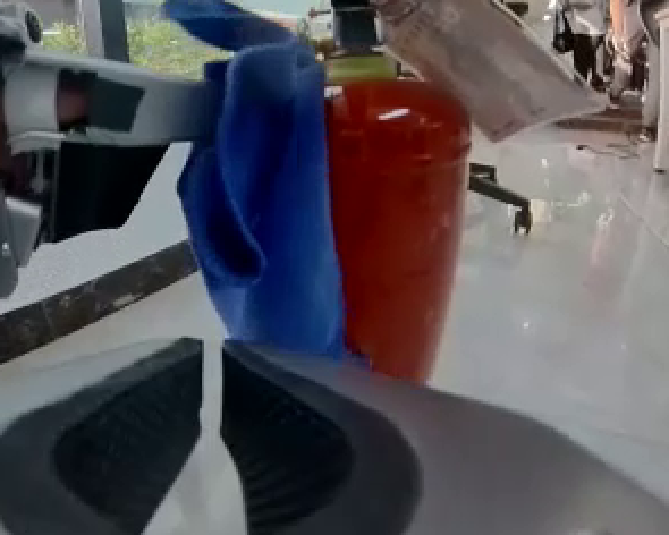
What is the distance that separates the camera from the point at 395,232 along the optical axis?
184 millimetres

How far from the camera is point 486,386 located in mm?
547

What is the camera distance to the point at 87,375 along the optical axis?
2.85 inches

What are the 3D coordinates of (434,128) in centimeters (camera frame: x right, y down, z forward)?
(5.1, -6.4, 16.3)

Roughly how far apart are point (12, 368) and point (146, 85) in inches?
24.78

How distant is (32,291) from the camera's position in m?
0.450

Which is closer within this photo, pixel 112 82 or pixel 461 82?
pixel 112 82

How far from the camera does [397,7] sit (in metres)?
0.154

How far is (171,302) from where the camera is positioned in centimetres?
67.8

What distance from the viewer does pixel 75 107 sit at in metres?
0.089

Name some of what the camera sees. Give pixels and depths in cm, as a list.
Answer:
- fire extinguisher [402,218]: 18.1 cm

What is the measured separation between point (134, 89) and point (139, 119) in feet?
0.038

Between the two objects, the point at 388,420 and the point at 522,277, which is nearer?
the point at 388,420

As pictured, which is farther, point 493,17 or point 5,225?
point 493,17

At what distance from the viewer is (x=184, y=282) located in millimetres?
747

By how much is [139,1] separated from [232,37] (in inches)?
41.65

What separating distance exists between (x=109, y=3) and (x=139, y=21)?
0.194 meters

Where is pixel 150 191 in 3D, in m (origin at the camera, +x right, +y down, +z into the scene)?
(-0.366, -0.144, 0.613)
